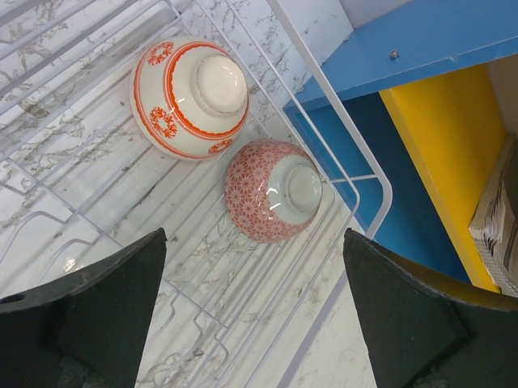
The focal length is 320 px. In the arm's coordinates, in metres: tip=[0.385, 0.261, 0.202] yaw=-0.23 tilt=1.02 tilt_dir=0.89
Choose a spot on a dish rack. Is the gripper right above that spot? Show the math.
Dish rack: pixel (87, 186)
Where the gripper would land: (141, 219)
Offset right in the image ≈ -0.047 m
Offset up in the image ≈ 0.031 m
Image right, in the arm's axes = (cos(yaw), sin(yaw)) = (cos(-0.23), sin(-0.23)) = (0.974, -0.228)
Image up, in the arm's axes = (-sin(yaw), cos(yaw)) = (0.228, 0.974)
Move = offset right × image right + offset up × image up = -0.047 × (0.974, -0.228) + 0.031 × (0.228, 0.974) = (-0.039, 0.041) m
New position = tip + move = (0.385, 0.261) + (-0.039, 0.041) = (0.346, 0.302) m
Length of the move = √((-0.039)² + 0.041²) = 0.057 m
Lined up (within 0.02 m)? 0.057 ≥ 0.02, so no
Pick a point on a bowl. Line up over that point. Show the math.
Bowl: pixel (188, 88)
Where the gripper would land: (141, 219)
Offset right in the image ≈ 0.015 m
Offset up in the image ≈ 0.106 m
Image right, in the arm's axes = (cos(yaw), sin(yaw)) = (cos(-0.23), sin(-0.23)) = (0.974, -0.228)
Image up, in the arm's axes = (-sin(yaw), cos(yaw)) = (0.228, 0.974)
Move = offset right × image right + offset up × image up = 0.015 × (0.974, -0.228) + 0.106 × (0.228, 0.974) = (0.039, 0.100) m
New position = tip + move = (0.385, 0.261) + (0.039, 0.100) = (0.424, 0.361) m
Length of the move = √(0.039² + 0.100²) = 0.107 m
Lined up before the move (within 0.02 m)? 0.107 ≥ 0.02, so no
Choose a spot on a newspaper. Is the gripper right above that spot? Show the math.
Newspaper: pixel (494, 228)
Where the gripper would land: (141, 219)
Offset right in the image ≈ 0.359 m
Offset up in the image ≈ -0.020 m
Image right, in the arm's axes = (cos(yaw), sin(yaw)) = (cos(-0.23), sin(-0.23)) = (0.974, -0.228)
Image up, in the arm's axes = (-sin(yaw), cos(yaw)) = (0.228, 0.974)
Move = offset right × image right + offset up × image up = 0.359 × (0.974, -0.228) + (-0.020) × (0.228, 0.974) = (0.345, -0.101) m
New position = tip + move = (0.385, 0.261) + (0.345, -0.101) = (0.730, 0.160) m
Length of the move = √(0.345² + (-0.101)²) = 0.359 m
Lined up (within 0.02 m)? 0.359 ≥ 0.02, so no
